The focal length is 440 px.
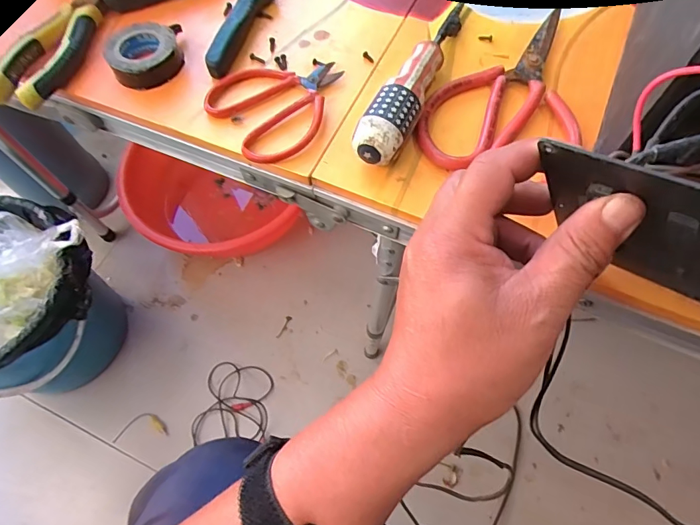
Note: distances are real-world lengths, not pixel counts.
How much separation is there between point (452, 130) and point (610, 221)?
16.7 centimetres

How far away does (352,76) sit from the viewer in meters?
0.34

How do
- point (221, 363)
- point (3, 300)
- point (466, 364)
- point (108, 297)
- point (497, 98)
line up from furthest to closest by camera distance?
point (221, 363), point (108, 297), point (3, 300), point (497, 98), point (466, 364)

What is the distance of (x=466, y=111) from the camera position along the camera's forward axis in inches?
12.95

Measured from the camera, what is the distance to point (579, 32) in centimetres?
36.0

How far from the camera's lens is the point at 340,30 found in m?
0.36

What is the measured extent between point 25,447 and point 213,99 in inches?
29.15

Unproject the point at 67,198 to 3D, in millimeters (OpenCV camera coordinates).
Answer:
(-486, -110, 758)

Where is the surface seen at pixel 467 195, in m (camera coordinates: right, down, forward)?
(0.051, -0.029, 0.191)

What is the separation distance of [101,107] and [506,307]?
335mm

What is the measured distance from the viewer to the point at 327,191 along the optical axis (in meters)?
0.31

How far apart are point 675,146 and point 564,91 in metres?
0.17

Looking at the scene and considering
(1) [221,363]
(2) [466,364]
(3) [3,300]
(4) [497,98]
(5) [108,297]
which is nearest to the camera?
(2) [466,364]

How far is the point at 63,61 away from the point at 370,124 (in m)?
0.24

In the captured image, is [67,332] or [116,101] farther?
[67,332]

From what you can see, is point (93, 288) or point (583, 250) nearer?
point (583, 250)

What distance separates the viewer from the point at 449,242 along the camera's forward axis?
0.615 feet

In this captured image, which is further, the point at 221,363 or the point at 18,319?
the point at 221,363

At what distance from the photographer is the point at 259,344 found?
81.7 centimetres

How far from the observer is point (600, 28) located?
361 mm

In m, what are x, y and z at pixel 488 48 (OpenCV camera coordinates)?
(0.110, -0.171, 0.352)

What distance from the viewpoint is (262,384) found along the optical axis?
76.1 centimetres

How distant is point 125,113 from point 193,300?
566 millimetres
